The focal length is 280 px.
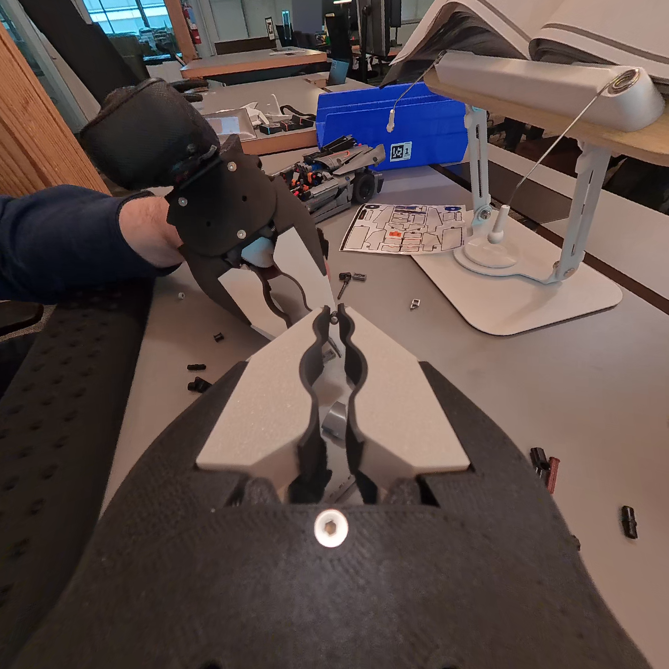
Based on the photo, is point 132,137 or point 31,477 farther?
point 31,477

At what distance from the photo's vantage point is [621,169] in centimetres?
136.3

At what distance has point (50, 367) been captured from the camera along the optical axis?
253 millimetres

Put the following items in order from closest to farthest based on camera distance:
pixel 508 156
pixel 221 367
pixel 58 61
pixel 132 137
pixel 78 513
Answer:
pixel 132 137, pixel 78 513, pixel 221 367, pixel 508 156, pixel 58 61

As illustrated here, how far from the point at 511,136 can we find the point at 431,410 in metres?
2.955

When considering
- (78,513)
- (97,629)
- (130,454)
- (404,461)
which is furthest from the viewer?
(130,454)

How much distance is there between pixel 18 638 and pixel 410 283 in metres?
0.375

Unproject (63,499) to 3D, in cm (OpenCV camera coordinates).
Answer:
(-17.5, 10.7, 18.1)

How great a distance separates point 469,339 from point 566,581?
0.784 feet

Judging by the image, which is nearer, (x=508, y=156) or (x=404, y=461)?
(x=404, y=461)

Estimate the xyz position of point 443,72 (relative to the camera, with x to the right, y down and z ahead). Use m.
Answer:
(0.105, -0.253, 0.271)

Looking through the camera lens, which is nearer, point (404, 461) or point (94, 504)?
point (404, 461)

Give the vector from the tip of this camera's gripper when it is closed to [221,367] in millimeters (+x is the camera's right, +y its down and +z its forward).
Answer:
(-107, 46, 114)

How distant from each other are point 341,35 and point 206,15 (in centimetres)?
326.2

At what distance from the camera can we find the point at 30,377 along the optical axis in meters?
0.247

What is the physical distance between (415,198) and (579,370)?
14.25 inches

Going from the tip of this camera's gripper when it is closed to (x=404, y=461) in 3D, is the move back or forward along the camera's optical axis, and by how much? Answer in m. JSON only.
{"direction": "back", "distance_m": 0.088}

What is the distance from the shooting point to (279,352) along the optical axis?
9.8 centimetres

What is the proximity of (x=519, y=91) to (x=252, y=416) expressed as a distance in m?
0.278

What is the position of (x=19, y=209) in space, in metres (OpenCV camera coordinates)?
(-0.300, -0.119, 0.268)

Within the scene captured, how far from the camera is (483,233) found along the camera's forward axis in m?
0.372

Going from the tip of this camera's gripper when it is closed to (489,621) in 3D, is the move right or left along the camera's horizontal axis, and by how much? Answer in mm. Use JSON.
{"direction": "right", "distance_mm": 22}

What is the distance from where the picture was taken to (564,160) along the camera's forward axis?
1.850 meters

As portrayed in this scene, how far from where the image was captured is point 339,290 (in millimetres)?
329

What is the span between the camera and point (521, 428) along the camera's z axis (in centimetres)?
20.7

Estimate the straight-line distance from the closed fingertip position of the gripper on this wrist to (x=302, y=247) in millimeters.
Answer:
72

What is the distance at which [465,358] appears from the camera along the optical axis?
0.252m
